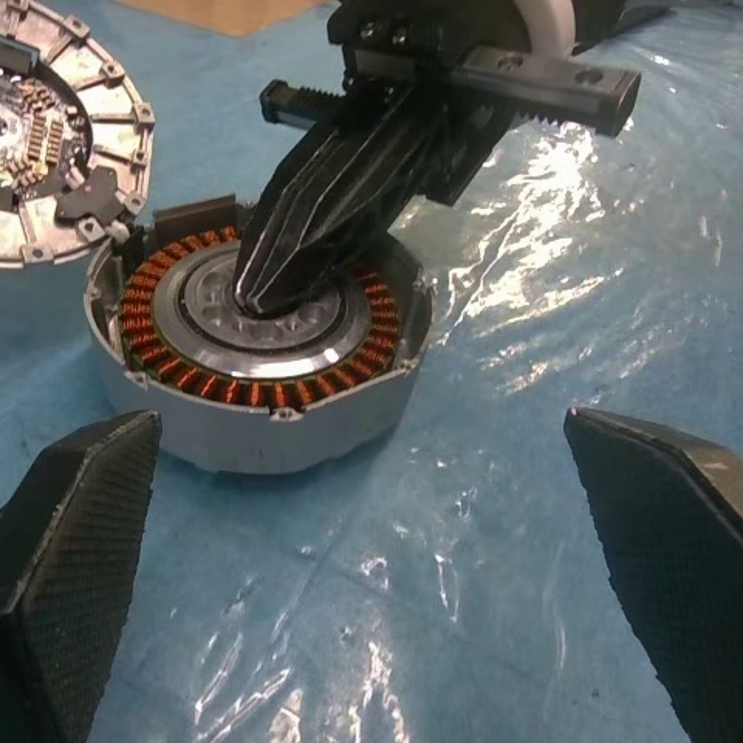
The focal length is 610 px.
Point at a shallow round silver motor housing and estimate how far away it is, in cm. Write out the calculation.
Position in the image: (217, 387)
Edges: (85, 302), (413, 382)
Size in pixels = √((413 - 85)² + (382 - 302)²) = 338 px
Physical size ≈ 8.4 cm
Depth = focal length × physical size / size in pixels = 610 × 8.4 / 338 = 15.2 cm
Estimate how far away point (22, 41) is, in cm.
17.8
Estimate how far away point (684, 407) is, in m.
0.194
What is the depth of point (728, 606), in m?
0.065
